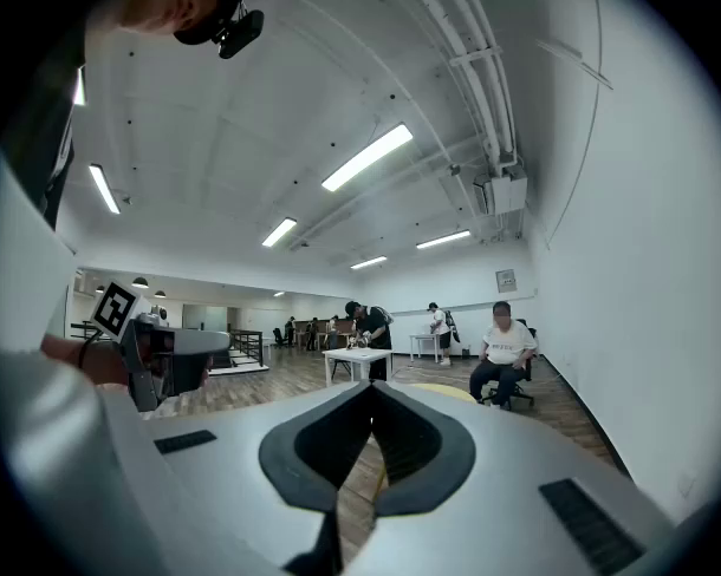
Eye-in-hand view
Input: Which is nearer in depth, pixel (458,366) or pixel (482,202)? Answer in JSON.
Output: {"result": "pixel (482,202)"}
Input: Ranking pixel (327,281) and pixel (515,351) by distance from the camera, which comes out farther? Answer in JSON.
Output: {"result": "pixel (327,281)"}
Input: Range to pixel (456,385) in m? Answer in JSON.
Output: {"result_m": 2.54}
Input: Which one is deeper in the image, pixel (515,259) or pixel (339,148)? Answer in JSON.
Output: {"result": "pixel (515,259)"}
Input: distance from pixel (327,281) to pixel (515,259) in m? Answer in JSON.
Output: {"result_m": 5.61}
